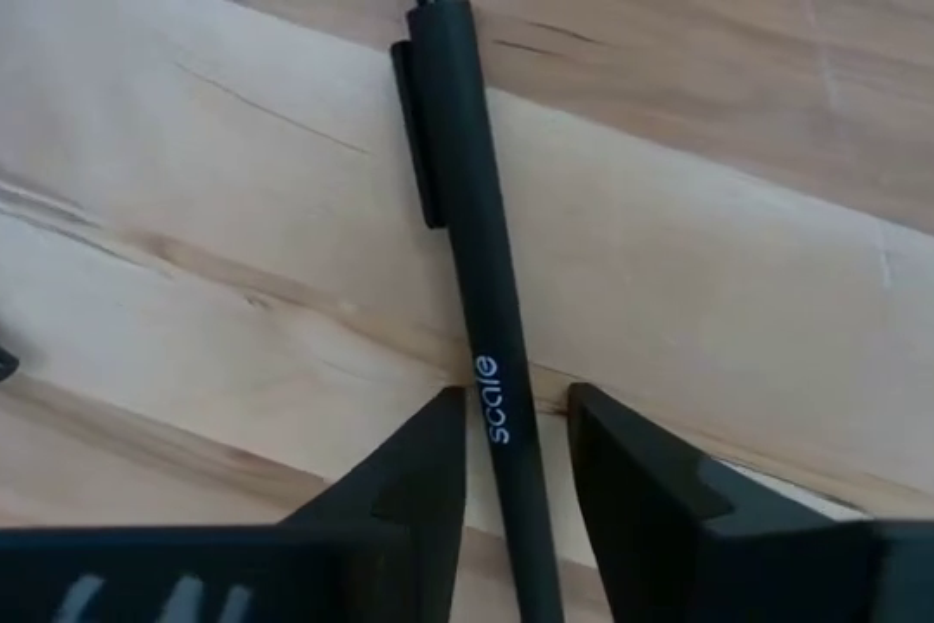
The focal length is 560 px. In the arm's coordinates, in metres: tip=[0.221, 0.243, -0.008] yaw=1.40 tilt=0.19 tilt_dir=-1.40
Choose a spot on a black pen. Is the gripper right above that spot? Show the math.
Black pen: pixel (488, 329)
Going straight down, the gripper lands at: (527, 408)
Gap right in the picture ≈ -0.007 m
Gap up in the picture ≈ 0.018 m
Picture right, in the arm's axes = (cos(yaw), sin(yaw)) = (cos(1.40), sin(1.40)) = (0.170, 0.985)
Picture up, in the arm's axes = (-sin(yaw), cos(yaw)) = (-0.985, 0.170)
Move = gap right × picture right + gap up × picture up = -0.007 × (0.170, 0.985) + 0.018 × (-0.985, 0.170) = (-0.019, -0.004) m
Target = tip + move = (0.221, 0.243) + (-0.019, -0.004) = (0.202, 0.239) m
Length of the move = √((-0.019)² + (-0.004)²) = 0.019 m
Lined up (within 0.02 m)? 0.019 < 0.02, so yes
